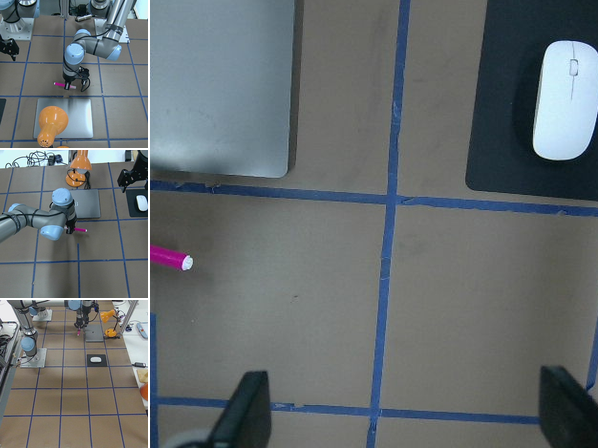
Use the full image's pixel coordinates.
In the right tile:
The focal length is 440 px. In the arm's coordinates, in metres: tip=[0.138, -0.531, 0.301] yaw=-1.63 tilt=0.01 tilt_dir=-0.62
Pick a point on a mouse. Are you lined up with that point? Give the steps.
Mouse: pixel (567, 100)
Going straight down, the gripper lands at: (379, 245)
Gap right in the image: about 0.180 m
Gap up in the image: about 0.138 m
Image right, in the arm's axes = (cos(yaw), sin(yaw)) = (cos(-1.63), sin(-1.63)) = (-0.059, -0.998)
Image up, in the arm's axes = (-sin(yaw), cos(yaw)) = (0.998, -0.059)
Move = gap right * image right + gap up * image up = 0.180 * (-0.059, -0.998) + 0.138 * (0.998, -0.059) = (0.127, -0.188) m
New position = tip + move = (0.138, -0.531) + (0.127, -0.188) = (0.265, -0.719) m
Length of the move = sqrt(0.127^2 + (-0.188)^2) = 0.227 m
Lined up (within 0.02 m)? 0.227 >= 0.02, so no
